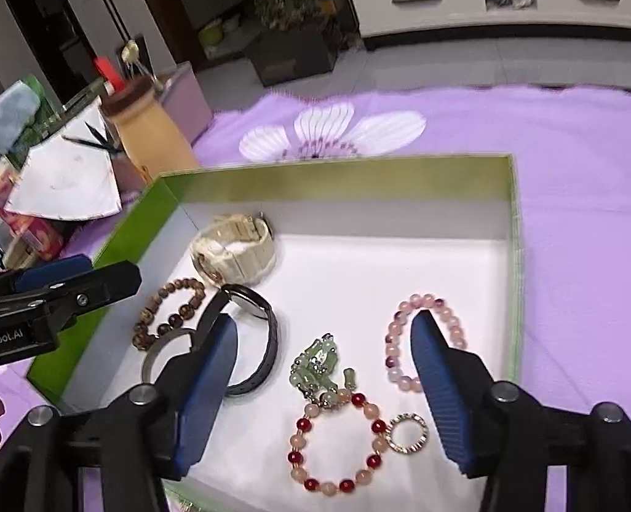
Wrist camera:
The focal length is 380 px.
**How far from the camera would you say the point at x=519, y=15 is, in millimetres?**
1218

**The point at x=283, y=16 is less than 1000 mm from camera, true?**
Nope

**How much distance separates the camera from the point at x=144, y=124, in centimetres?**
35.2

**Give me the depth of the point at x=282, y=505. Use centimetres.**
17.4

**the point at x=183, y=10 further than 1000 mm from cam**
Yep

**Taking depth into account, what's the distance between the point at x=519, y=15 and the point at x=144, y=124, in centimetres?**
164.1

